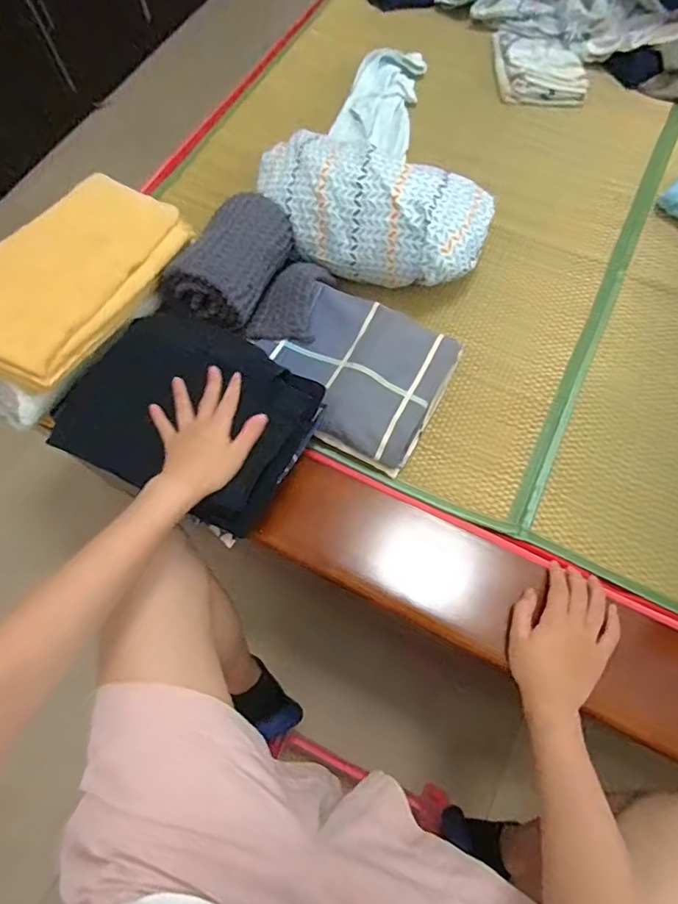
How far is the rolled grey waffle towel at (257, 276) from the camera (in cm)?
69.2
